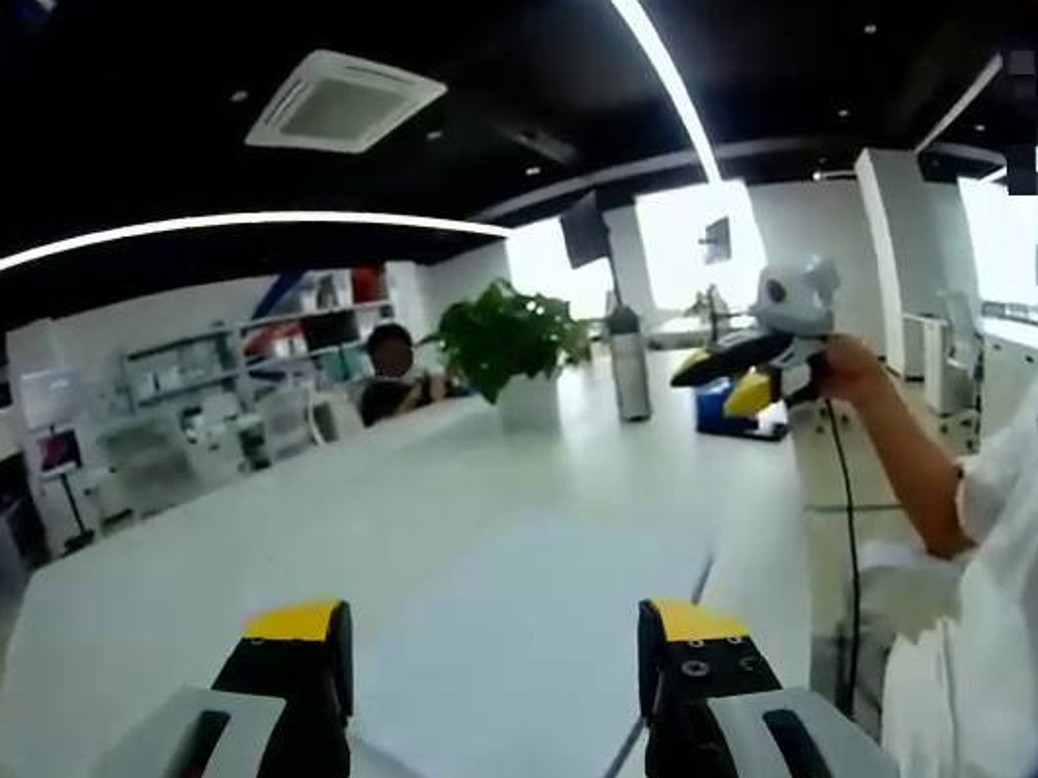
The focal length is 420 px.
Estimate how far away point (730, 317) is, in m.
2.762
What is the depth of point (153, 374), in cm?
347.9
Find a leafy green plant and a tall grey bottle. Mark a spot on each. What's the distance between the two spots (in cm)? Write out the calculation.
Leafy green plant: pixel (503, 335), depth: about 83.6 cm
Tall grey bottle: pixel (624, 335), depth: about 78.7 cm
Gap across the image: about 24.3 cm
Depth gap = 83.6 - 78.7 = 4.9 cm
Total distance = sqrt(gap across the image^2 + depth gap^2) = sqrt(24.3^2 + 4.9^2) = 24.8 cm
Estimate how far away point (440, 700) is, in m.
0.242
